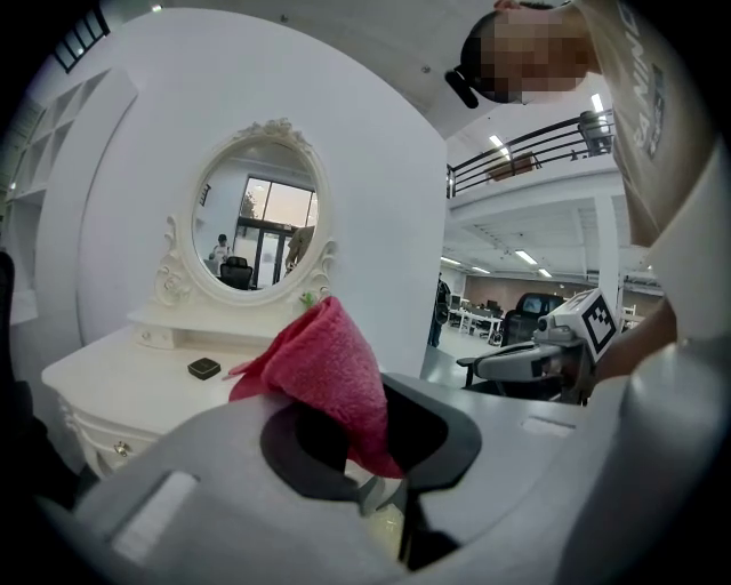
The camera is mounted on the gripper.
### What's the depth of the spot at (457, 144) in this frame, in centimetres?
Somewhere near 338 cm.

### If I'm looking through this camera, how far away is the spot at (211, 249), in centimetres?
The spot at (211, 249) sits about 51 cm away.

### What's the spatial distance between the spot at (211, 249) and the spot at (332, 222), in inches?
The distance is about 19 in.

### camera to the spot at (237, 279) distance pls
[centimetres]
Maybe 56 cm.

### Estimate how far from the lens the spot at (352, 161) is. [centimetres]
67 cm.

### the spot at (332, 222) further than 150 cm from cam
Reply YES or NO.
NO

